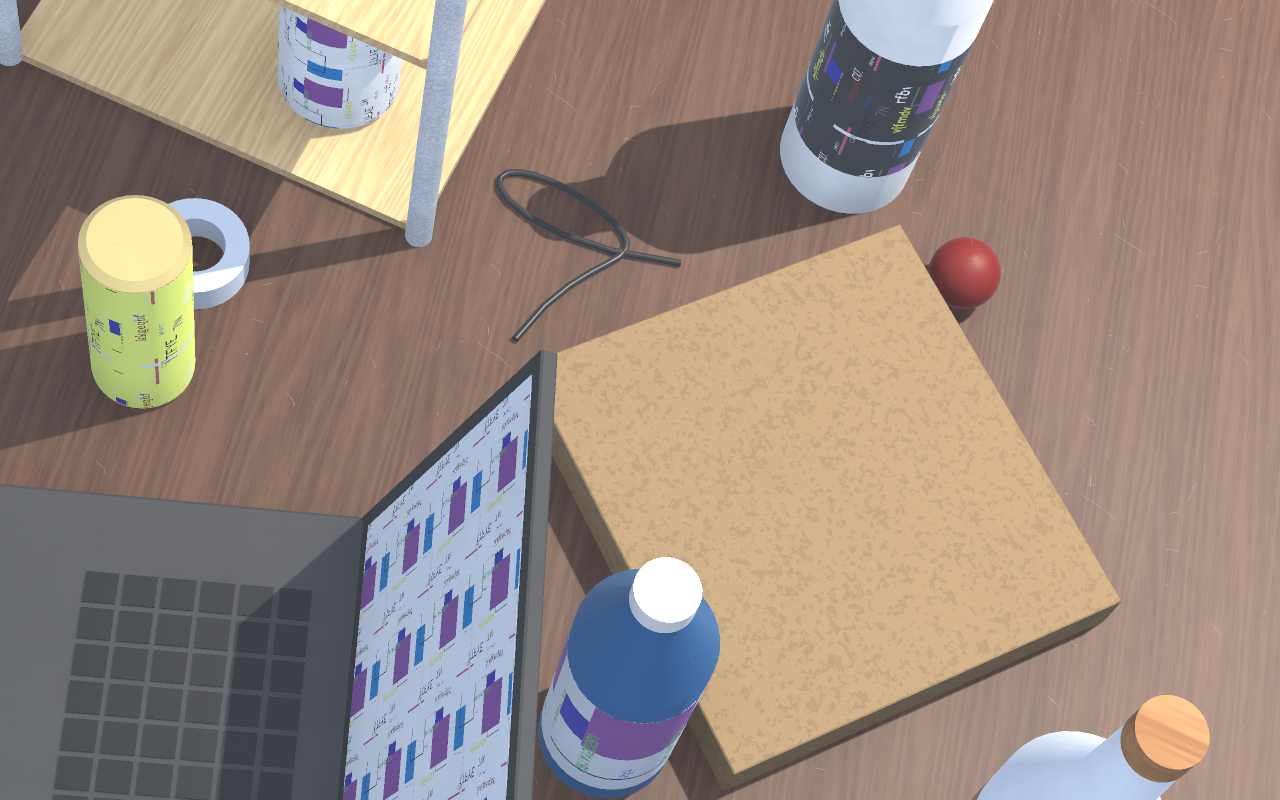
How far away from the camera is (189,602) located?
1.206m

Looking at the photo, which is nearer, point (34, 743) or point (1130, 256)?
point (34, 743)

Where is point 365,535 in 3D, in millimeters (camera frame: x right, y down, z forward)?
(-138, 68, 1231)

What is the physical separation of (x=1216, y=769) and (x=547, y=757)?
349mm

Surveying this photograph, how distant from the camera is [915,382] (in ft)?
4.272

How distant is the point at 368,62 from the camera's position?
128.6 cm

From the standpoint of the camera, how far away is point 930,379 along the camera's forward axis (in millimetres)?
1304

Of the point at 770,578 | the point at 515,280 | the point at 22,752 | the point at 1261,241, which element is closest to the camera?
the point at 22,752

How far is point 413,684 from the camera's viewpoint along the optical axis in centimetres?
111.5

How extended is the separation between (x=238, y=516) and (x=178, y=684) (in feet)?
0.305

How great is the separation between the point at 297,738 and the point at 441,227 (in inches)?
11.98

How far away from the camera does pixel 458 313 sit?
131.3 cm

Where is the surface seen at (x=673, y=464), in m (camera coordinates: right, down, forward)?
(0.017, 0.033, 1.259)

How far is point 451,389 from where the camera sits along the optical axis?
129.3 centimetres

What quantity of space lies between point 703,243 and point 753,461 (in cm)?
15.0

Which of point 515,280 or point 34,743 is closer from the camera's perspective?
point 34,743

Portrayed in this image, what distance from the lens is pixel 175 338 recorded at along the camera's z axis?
3.951 feet
